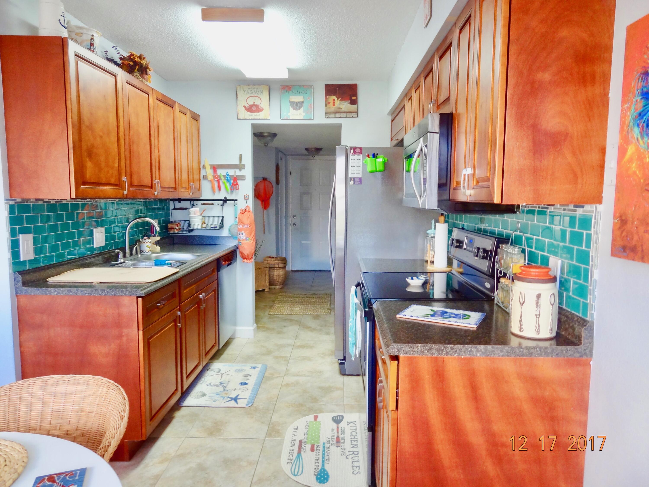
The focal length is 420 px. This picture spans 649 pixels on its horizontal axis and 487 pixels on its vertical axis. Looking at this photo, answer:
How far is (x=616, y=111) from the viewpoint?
116 cm

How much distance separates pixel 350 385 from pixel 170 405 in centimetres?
117

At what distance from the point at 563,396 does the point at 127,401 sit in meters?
1.28

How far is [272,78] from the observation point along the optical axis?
3.54m

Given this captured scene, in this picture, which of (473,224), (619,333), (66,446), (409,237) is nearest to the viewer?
(66,446)

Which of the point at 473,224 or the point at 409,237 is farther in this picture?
the point at 409,237

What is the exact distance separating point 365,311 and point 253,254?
2.07 m

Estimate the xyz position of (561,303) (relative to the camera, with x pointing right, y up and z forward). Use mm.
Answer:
(817, -208, 1447)

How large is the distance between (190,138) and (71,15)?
1186 millimetres

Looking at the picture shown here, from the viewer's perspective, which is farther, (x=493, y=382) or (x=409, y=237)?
(x=409, y=237)

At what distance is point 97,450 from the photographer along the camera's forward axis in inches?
45.9

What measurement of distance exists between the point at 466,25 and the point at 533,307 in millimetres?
1093

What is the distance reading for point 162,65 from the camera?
3.28 metres

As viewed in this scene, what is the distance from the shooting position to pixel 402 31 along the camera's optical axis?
104 inches

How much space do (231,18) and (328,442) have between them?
7.84 feet

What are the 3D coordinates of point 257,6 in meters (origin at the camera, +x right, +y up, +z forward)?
(-0.37, 1.30, 2.30)

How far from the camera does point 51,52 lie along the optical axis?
1886mm

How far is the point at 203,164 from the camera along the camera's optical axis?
3.75m

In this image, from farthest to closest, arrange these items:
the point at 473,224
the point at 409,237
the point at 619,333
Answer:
the point at 409,237, the point at 473,224, the point at 619,333

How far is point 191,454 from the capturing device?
2.11m

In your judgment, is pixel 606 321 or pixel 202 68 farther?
pixel 202 68

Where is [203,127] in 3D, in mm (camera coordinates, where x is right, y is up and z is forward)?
(-1084, 1035, 3752)

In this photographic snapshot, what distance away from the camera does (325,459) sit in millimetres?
2080
